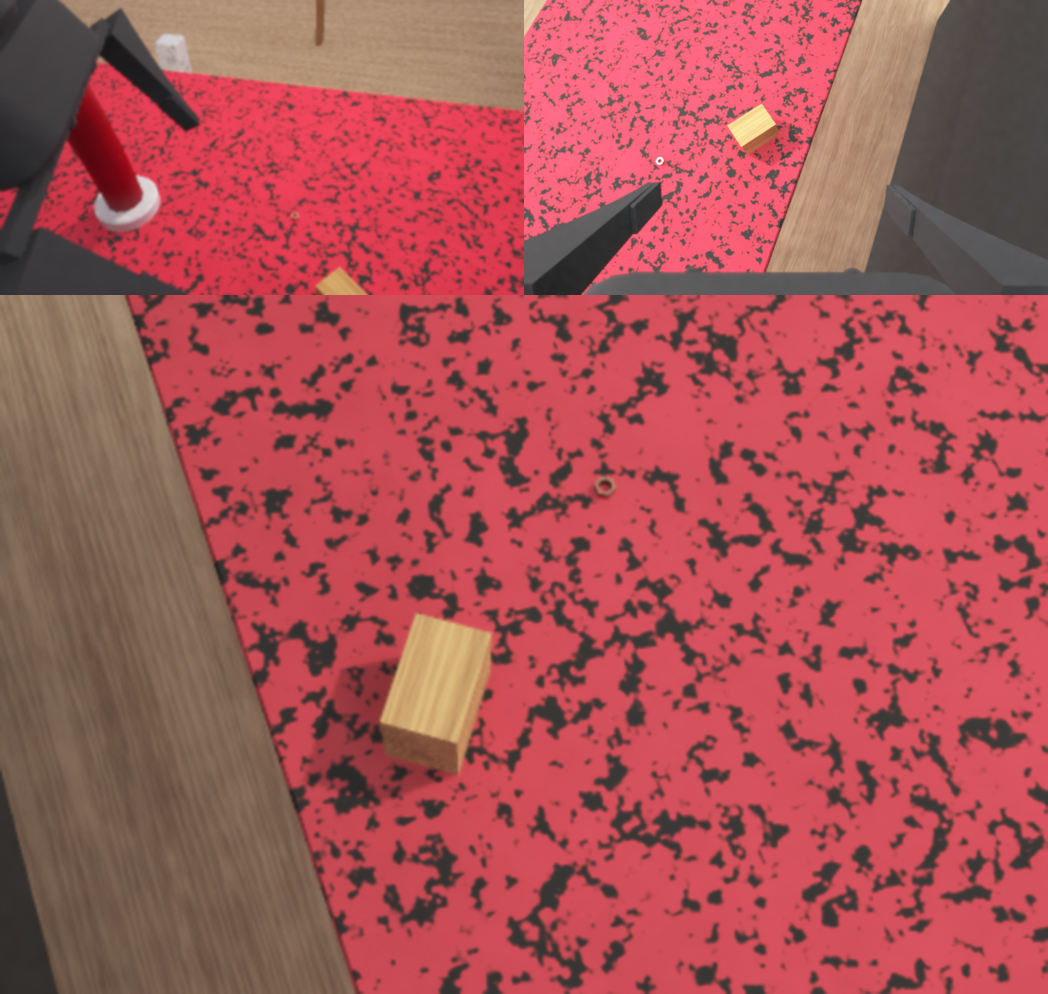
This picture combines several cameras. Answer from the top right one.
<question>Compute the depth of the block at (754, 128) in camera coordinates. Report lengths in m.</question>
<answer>approx. 0.408 metres</answer>
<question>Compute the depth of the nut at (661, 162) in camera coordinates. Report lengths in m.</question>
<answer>approx. 0.448 metres</answer>
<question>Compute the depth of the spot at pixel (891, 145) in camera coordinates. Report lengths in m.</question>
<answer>approx. 1.389 metres</answer>
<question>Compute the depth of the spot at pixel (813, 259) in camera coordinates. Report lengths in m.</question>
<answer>approx. 1.290 metres</answer>
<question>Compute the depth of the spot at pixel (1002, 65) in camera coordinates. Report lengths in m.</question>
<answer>approx. 0.665 metres</answer>
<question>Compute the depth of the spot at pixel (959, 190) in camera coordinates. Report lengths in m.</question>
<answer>approx. 0.666 metres</answer>
